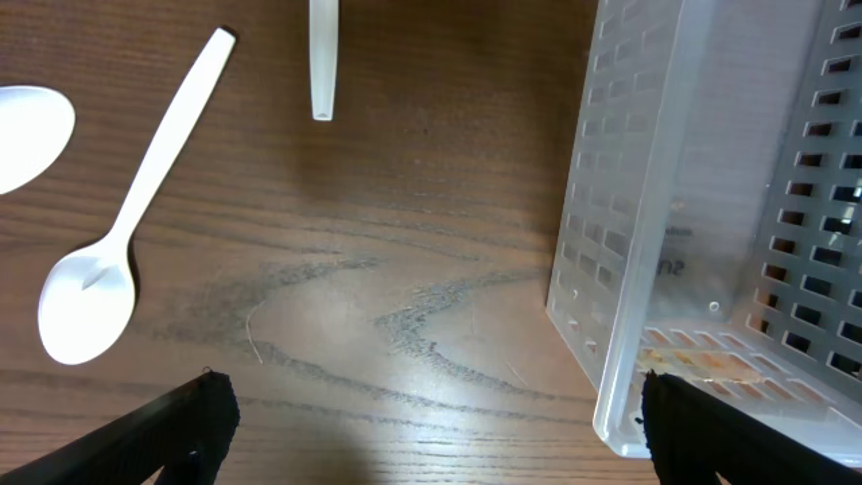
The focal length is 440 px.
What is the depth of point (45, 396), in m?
0.203
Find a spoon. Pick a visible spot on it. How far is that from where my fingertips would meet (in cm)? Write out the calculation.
Where the fingertips would meet: pixel (430, 397), depth ≈ 9.5 cm
Spoon: pixel (37, 112), depth ≈ 17.6 cm
Ahead = object depth − fingertip depth = 17.6 − 9.5 = 8.1 cm
Right of the fingertips ≈ -16.1 cm
Down from the fingertips ≈ -8.7 cm
Total distance = √(ahead² + right² + down²) = √(8.1² + (-16.1)² + (-8.7)²) = 20.0 cm
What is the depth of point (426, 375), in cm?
22.0
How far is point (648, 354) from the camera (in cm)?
19.5
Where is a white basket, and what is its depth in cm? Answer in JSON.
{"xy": [707, 280], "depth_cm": 22.3}
